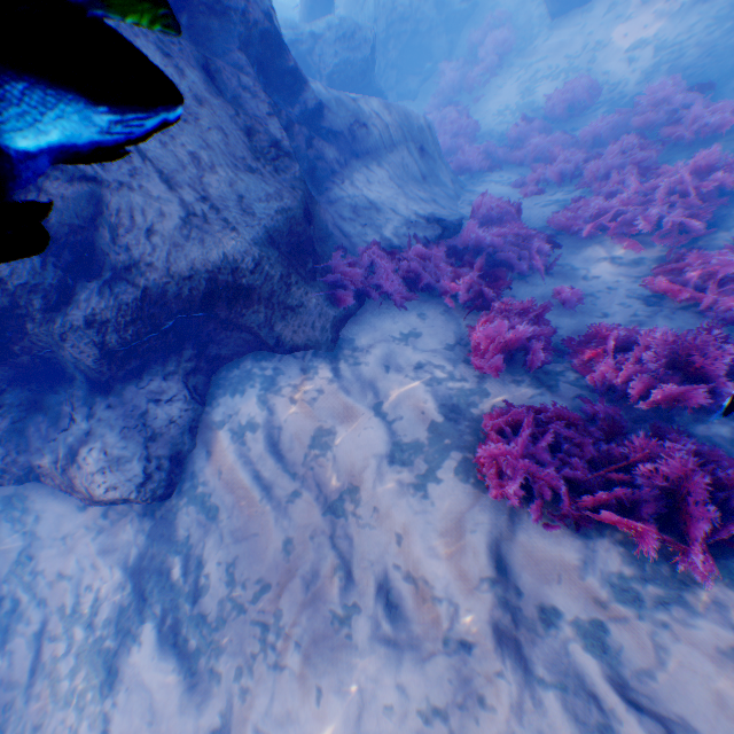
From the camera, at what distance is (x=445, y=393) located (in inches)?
176

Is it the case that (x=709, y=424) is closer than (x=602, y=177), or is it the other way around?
(x=709, y=424)

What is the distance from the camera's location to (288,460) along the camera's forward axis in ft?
14.9

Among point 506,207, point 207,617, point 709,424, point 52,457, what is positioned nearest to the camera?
point 709,424

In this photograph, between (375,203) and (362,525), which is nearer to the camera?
(362,525)

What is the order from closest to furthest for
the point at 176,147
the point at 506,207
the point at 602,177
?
the point at 176,147 → the point at 506,207 → the point at 602,177

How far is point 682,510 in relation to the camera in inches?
107

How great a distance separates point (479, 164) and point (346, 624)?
35.9ft

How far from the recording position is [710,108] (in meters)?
6.96

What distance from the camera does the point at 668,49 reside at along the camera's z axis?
9.32m

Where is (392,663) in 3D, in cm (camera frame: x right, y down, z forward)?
(21, 240, 298)

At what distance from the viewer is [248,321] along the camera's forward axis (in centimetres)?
505

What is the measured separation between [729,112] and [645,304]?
206 inches

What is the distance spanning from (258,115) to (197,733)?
709 cm

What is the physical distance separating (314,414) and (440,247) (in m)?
3.44

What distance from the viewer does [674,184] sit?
6.08 metres

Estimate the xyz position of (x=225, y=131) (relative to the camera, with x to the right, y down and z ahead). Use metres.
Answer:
(-1.70, -2.83, 4.41)

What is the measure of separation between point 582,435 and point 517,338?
4.34ft

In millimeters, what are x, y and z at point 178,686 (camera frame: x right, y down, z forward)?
(-1836, 3109, 3572)

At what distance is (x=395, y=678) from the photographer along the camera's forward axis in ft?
9.56

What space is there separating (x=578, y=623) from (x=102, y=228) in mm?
5929

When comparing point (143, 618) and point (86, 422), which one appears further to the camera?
point (86, 422)

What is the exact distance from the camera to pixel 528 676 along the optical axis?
2.62 m
